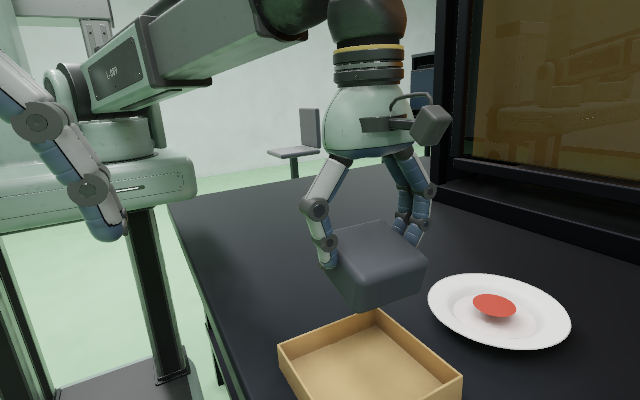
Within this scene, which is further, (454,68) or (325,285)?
(454,68)

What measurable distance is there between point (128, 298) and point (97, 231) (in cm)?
215.4

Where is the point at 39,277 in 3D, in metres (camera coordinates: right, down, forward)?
(-1.855, 0.513, 2.315)

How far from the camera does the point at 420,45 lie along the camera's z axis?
20.533ft

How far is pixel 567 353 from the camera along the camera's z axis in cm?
43.2

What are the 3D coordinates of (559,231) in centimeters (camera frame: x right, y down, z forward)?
(49.7, 6.5, 72.6)

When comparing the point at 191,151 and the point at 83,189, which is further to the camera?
the point at 191,151

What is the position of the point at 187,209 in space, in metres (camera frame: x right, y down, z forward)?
(-0.412, 0.030, 1.089)

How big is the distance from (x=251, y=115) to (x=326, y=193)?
508.5cm

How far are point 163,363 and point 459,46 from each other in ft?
3.90

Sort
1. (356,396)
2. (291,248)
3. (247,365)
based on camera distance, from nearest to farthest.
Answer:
(356,396) → (247,365) → (291,248)

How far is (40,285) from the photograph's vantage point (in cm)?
220.9

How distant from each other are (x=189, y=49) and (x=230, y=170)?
4.92 metres

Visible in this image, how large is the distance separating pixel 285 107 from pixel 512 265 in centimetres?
501.9

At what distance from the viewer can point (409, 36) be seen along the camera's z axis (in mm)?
6103

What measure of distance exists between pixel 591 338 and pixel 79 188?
579 mm

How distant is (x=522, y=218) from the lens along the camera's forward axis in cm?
79.2

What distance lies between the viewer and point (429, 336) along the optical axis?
0.47 meters

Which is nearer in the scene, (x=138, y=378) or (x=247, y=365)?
(x=247, y=365)

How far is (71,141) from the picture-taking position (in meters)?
0.16

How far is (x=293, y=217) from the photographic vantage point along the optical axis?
963 millimetres

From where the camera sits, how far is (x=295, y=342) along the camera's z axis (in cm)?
43.6

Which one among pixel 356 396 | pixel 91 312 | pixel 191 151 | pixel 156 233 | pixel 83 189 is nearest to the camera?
pixel 83 189
